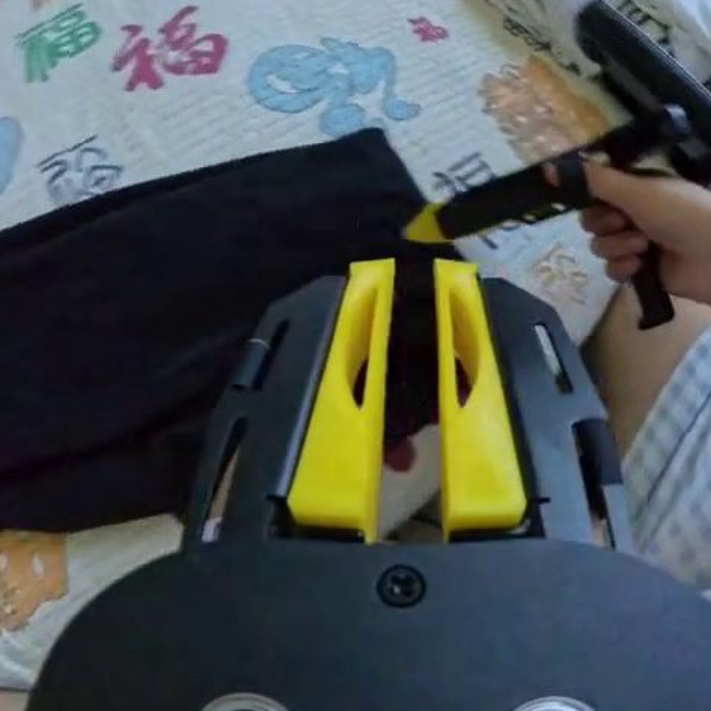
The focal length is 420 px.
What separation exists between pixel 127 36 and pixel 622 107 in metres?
0.584

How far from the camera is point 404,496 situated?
10.71 inches

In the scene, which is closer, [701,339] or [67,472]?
[67,472]

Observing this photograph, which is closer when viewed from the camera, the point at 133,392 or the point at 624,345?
the point at 133,392

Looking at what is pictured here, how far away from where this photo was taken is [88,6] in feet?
0.935

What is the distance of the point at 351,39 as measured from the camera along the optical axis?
333 millimetres

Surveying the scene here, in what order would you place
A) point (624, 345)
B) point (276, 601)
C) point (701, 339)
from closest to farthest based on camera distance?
point (276, 601) → point (701, 339) → point (624, 345)

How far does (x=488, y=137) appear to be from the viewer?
0.341 meters

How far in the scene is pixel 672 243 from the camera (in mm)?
179

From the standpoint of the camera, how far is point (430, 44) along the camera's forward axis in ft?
1.158

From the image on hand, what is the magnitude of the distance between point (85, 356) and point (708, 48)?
0.616 meters

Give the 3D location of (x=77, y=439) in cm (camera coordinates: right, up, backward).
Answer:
(-16.3, -5.6, -22.4)

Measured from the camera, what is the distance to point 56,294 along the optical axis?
23.4 cm

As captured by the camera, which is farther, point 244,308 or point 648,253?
point 244,308

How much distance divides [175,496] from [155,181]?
0.677 ft

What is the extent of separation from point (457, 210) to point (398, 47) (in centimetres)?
24.2

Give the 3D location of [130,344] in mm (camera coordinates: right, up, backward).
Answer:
(-137, 1, -243)

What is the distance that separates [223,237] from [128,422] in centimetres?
13.0

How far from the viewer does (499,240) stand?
32.1cm

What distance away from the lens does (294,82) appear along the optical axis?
0.312 m

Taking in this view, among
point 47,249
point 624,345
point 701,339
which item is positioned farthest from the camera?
point 624,345

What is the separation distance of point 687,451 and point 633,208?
0.175 metres

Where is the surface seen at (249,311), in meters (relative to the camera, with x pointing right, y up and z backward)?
(-0.068, 0.026, -0.265)
